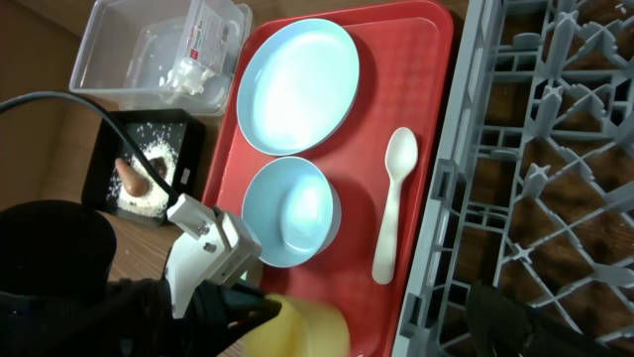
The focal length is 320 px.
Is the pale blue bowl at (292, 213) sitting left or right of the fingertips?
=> Easy: left.
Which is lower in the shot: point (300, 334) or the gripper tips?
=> Point (300, 334) is lower in the shot.
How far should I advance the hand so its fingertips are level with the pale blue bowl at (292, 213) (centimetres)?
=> About 26.5 centimetres.
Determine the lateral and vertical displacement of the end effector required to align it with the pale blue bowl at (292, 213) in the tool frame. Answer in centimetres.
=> Shift 2.8 centimetres left and 13.1 centimetres down.
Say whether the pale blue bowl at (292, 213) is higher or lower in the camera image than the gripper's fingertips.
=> In the camera image, the pale blue bowl at (292, 213) appears higher than the gripper's fingertips.
